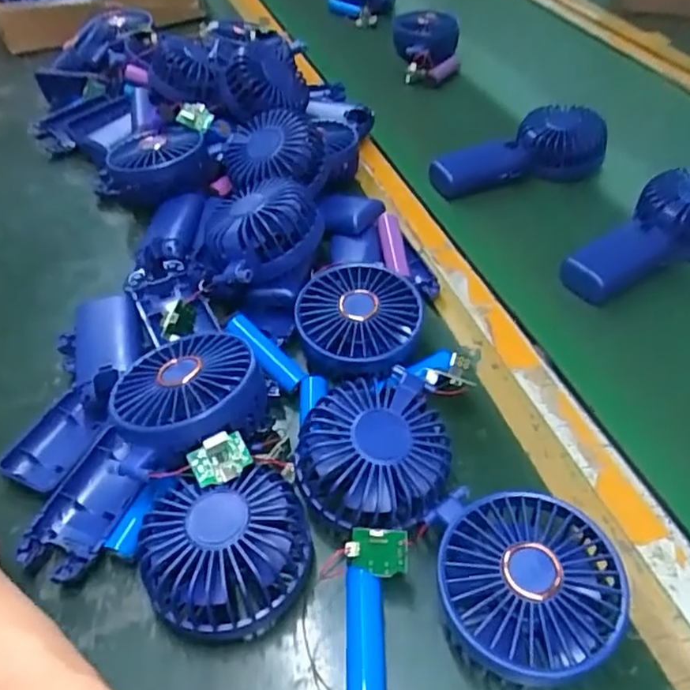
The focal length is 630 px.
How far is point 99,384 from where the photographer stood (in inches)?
16.78

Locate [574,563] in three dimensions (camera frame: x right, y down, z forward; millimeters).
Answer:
(110, 105, 305)

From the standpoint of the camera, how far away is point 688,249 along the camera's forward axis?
1.696 ft

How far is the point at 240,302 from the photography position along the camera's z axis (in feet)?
1.58

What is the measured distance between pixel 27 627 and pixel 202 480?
0.332 ft

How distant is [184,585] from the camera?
1.030ft

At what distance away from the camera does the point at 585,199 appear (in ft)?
2.02

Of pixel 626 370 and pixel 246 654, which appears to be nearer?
pixel 246 654

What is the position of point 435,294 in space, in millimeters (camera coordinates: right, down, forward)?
(71, -40, 490)

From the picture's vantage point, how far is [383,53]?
98.9cm

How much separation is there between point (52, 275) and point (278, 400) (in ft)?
0.83

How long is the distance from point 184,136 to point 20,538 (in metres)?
0.39

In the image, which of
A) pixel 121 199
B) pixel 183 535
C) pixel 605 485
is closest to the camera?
pixel 183 535

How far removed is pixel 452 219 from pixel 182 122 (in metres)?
0.28

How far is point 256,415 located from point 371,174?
34.3cm

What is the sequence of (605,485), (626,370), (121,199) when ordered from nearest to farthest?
(605,485)
(626,370)
(121,199)

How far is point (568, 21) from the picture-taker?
924 millimetres

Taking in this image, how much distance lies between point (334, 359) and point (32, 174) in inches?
18.61

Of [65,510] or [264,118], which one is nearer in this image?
[65,510]

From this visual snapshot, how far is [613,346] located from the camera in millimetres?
523

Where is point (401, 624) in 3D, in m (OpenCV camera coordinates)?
(0.029, 0.145, 0.333)

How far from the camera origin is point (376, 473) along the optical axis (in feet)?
1.12

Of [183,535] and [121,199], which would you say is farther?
[121,199]
